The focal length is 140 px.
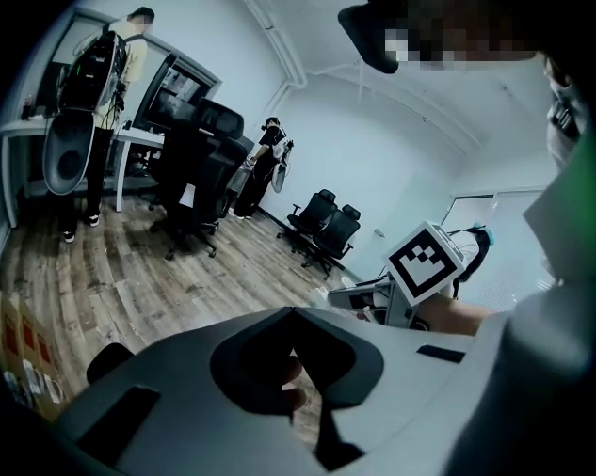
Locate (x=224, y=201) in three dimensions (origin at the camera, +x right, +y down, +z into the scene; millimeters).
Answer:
(-664, -330, 1180)

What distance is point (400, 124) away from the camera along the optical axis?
189.8 cm

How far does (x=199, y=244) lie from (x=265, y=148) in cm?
150.1

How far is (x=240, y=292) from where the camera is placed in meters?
1.10

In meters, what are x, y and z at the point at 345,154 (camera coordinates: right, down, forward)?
(0.873, -1.541, 2.343)

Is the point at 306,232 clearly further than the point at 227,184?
Yes

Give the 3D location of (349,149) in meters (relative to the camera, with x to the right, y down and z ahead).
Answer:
(0.959, -1.643, 2.294)

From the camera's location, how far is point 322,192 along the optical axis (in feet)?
8.29

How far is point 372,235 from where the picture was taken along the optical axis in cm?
245.7

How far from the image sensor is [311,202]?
2.60 metres

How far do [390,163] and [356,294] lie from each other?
9.455ft

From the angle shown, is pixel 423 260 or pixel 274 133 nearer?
pixel 423 260

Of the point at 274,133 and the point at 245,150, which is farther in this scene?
the point at 274,133

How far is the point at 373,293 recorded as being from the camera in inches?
6.38

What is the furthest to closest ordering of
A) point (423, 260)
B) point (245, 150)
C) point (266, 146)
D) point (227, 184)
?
point (266, 146)
point (227, 184)
point (245, 150)
point (423, 260)

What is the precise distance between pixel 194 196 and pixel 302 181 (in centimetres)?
219.0

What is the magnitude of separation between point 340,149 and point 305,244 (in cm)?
196.1

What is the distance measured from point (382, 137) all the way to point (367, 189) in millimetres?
1047

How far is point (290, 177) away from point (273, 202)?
2.107 feet

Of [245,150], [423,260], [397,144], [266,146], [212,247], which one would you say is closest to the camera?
[423,260]

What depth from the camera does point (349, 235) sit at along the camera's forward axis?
2.38 meters

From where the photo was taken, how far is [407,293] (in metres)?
0.12

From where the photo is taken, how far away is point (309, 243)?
9.371ft
